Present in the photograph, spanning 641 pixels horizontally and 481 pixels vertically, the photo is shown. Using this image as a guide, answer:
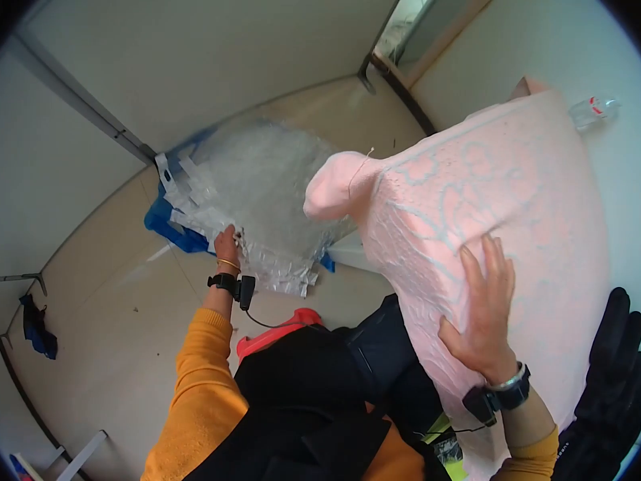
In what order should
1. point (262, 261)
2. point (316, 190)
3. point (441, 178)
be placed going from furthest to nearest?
point (262, 261), point (316, 190), point (441, 178)

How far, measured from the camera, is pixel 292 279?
2.826ft

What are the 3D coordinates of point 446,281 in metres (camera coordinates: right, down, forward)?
(0.136, 0.043, 0.238)

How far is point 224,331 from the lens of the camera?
1.280 ft

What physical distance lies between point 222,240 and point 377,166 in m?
0.384

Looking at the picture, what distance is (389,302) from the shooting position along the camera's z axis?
56.9cm

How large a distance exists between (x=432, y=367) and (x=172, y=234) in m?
0.926

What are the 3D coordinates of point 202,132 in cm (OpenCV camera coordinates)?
(-47.7, -44.6, 85.4)

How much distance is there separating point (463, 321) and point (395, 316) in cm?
30.2

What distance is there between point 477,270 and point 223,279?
0.434m

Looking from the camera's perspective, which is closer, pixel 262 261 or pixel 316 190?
pixel 316 190

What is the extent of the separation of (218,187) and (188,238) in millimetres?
227

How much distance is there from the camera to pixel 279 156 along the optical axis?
82.8 centimetres

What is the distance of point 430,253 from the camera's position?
235 millimetres

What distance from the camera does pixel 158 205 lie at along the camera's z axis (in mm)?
796

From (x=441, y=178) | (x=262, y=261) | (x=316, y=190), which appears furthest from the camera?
(x=262, y=261)

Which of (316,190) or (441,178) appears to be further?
(316,190)

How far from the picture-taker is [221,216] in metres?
0.554

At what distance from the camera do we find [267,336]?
76.7 centimetres

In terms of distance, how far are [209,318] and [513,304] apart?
0.485 metres

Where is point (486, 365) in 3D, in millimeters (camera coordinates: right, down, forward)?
(191, 140, 207)

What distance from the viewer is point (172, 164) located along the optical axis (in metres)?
0.809
